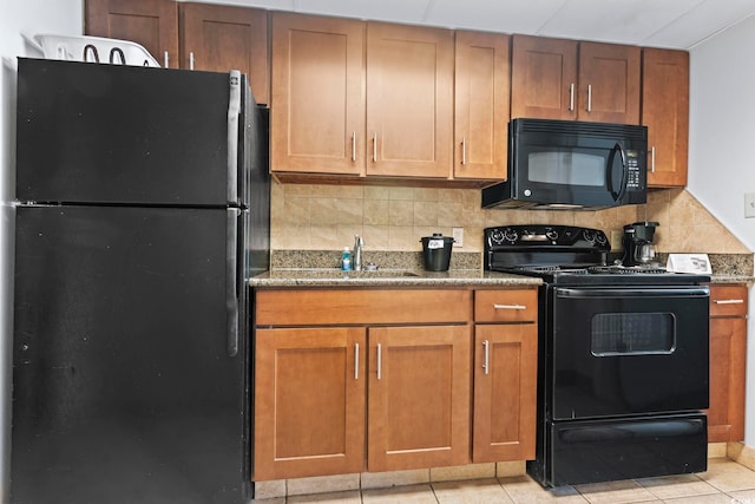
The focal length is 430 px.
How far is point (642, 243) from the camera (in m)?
2.39
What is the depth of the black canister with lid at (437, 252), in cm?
223.6
